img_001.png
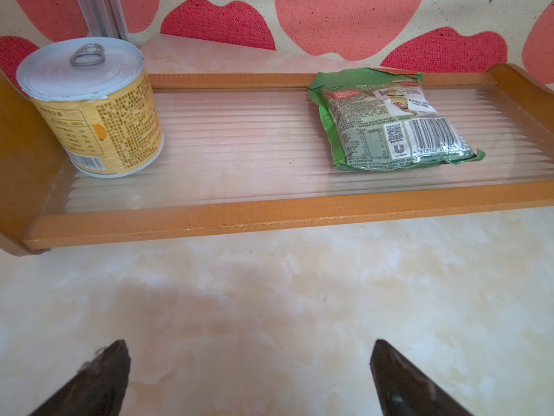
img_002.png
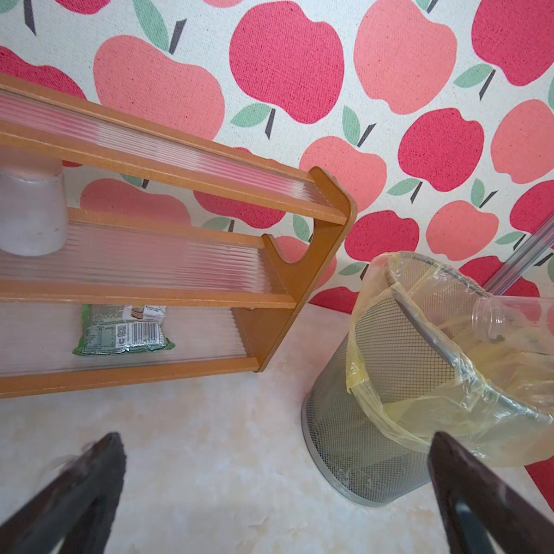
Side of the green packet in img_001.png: right.
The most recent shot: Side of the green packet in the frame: left.
